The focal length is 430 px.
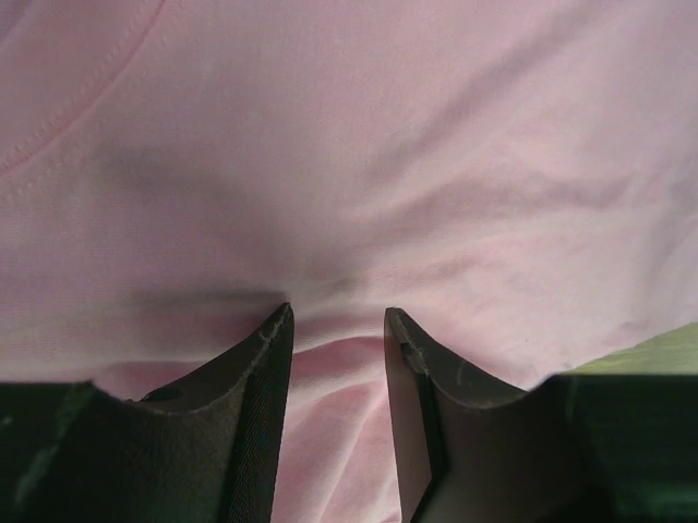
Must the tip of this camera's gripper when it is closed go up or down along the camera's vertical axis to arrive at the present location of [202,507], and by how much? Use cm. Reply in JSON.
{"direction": "down", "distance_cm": 1.7}

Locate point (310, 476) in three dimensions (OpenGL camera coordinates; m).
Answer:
(-0.018, -0.097, -0.193)

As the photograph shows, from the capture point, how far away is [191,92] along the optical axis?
0.101 meters

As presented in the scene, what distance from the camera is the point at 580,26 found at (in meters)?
0.157

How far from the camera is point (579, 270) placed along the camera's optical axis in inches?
9.44

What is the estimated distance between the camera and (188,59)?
9.8 cm

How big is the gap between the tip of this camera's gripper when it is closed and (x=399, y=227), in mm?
38

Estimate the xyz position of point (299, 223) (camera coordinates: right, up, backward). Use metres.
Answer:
(-0.016, 0.012, -0.132)

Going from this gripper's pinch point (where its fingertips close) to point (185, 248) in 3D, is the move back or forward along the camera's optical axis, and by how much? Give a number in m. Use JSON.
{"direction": "back", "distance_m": 0.032}

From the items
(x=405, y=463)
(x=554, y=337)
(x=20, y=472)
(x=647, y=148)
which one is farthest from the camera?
(x=554, y=337)

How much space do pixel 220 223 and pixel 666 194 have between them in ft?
0.874

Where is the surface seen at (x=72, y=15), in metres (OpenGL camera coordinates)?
(-0.055, 0.049, -0.084)

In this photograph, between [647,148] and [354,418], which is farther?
[647,148]

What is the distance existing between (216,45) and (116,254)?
57 millimetres

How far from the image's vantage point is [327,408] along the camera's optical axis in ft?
0.585

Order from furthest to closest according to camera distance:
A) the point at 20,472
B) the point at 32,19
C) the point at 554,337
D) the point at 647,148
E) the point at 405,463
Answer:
1. the point at 554,337
2. the point at 647,148
3. the point at 405,463
4. the point at 32,19
5. the point at 20,472

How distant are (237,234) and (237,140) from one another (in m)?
0.027

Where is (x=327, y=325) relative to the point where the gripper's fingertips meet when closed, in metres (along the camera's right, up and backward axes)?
(-0.005, -0.004, -0.008)

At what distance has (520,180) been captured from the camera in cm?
17.8

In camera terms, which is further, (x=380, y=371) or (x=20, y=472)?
(x=380, y=371)

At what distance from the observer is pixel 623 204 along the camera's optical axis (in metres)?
0.233

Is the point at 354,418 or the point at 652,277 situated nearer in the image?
the point at 354,418

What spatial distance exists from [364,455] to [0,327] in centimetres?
16.1

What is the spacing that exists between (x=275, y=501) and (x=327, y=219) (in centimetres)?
13.1

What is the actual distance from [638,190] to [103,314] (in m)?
0.262

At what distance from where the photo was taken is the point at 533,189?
0.609ft

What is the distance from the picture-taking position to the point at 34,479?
0.030 meters
